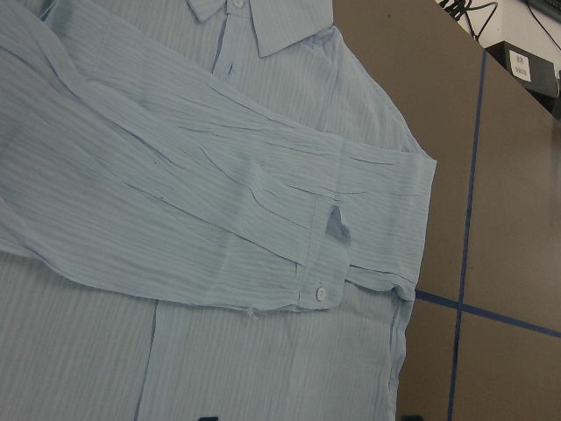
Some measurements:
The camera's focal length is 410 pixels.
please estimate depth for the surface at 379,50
489mm.
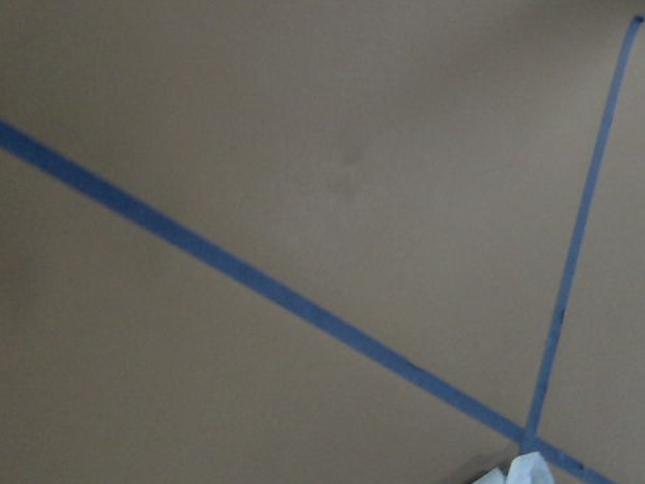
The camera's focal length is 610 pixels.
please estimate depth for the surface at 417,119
345mm.
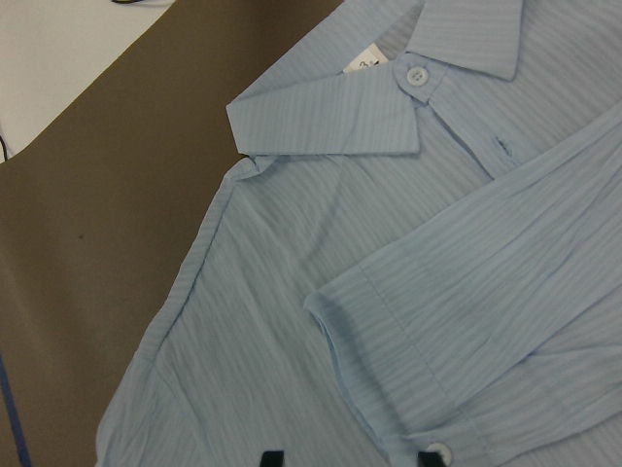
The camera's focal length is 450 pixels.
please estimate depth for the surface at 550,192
230mm.
